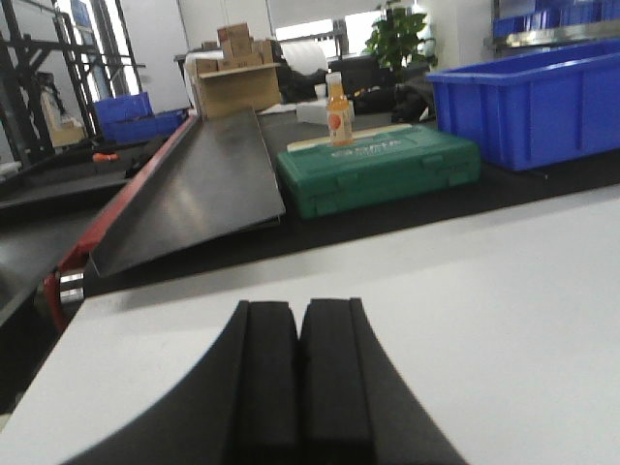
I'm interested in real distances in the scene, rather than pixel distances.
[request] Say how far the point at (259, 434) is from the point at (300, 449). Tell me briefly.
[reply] Estimated: 0.7 cm.
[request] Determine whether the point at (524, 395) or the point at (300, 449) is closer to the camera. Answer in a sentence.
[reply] That's the point at (300, 449).
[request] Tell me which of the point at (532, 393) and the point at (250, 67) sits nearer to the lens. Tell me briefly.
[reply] Should be the point at (532, 393).
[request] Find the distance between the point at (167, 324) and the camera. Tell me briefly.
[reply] Approximately 65.3 cm.
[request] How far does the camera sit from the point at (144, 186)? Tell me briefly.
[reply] Looks like 112.1 cm.
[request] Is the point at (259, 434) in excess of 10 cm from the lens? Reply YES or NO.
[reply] NO
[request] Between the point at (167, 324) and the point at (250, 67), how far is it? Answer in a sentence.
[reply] My estimate is 215.2 cm.
